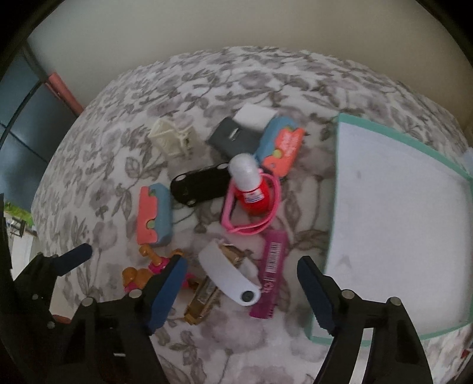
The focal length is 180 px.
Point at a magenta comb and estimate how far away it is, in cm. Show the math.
Location: (270, 276)
Edges: (258, 272), (282, 276)
Span in the image = sqrt((282 - 258)^2 + (276 - 272)^2) = 24 px
Physical span ≈ 2.1 cm
Distance = focal length * physical span / span in the image = 180 * 2.1 / 24 = 15.8 cm
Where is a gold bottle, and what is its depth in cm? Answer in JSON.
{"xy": [201, 301], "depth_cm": 13.5}
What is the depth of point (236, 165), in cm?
11.6
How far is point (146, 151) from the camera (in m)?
0.246
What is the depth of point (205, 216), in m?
0.189
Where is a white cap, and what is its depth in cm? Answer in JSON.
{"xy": [244, 170], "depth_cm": 11.6}
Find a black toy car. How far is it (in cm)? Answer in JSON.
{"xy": [201, 184], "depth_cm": 17.5}
